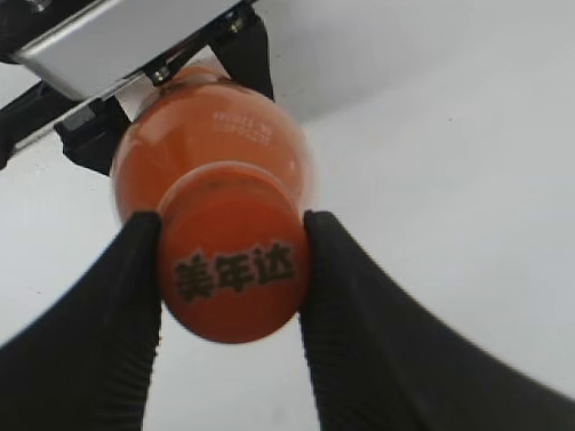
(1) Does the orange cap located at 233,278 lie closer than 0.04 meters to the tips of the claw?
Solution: Yep
